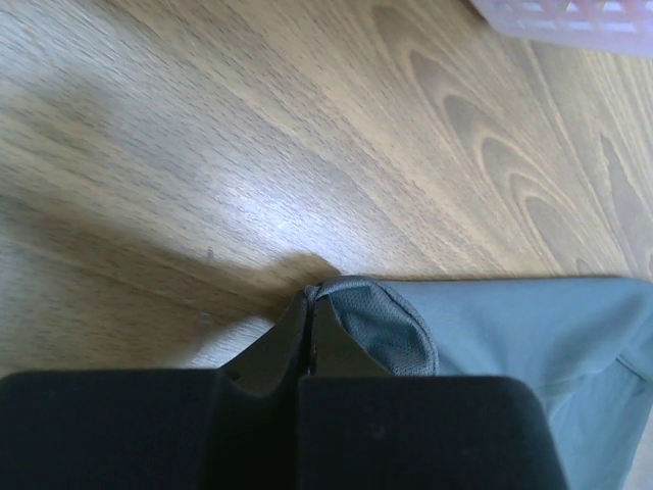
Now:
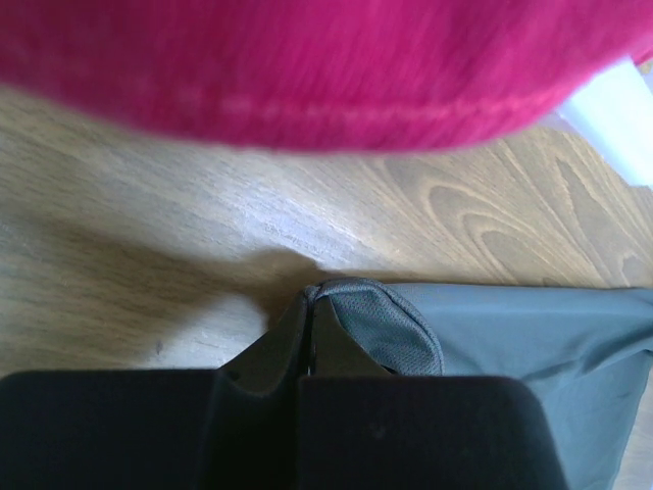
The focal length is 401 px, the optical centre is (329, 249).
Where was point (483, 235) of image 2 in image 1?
[526, 200]
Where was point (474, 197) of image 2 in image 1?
[523, 157]
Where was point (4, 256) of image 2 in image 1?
[65, 122]
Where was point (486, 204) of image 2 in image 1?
[532, 167]
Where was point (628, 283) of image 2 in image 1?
[651, 279]
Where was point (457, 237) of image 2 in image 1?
[503, 197]
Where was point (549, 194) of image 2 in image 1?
[590, 170]
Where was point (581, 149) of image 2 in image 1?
[623, 128]
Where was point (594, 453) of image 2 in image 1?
[605, 457]
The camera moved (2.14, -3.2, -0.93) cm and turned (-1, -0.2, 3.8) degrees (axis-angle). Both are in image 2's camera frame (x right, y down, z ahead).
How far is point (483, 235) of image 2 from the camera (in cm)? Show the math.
In image 1: (526, 200)
Lens distortion: small
With the camera's turn undone = (526, 200) rotated by (1, 0.2, -3.8) degrees = (524, 180)
Shift in y = 180 - 235 = -55 px
Pixels from centre = 180 - 249 = -69 px
Depth = (focal length * move down - pixels from centre * move ahead) / shift = (401 * (-3.2) - (-69) * (-0.93)) / (-55) = (-1283.2 - 64.17) / (-55) = -1347.37 / (-55) = 24.5 cm
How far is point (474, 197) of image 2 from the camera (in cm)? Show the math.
In image 1: (523, 157)
Lens distortion: small
With the camera's turn undone = (523, 157) rotated by (1, 0.2, -3.8) degrees = (519, 137)
Shift in y = 137 - 197 = -60 px
Pixels from centre = 137 - 249 = -112 px
Depth = (focal length * move down - pixels from centre * move ahead) / shift = (401 * (-3.2) - (-112) * (-0.93)) / (-60) = (-1283.2 - 104.16) / (-60) = -1387.36 / (-60) = 23.1 cm
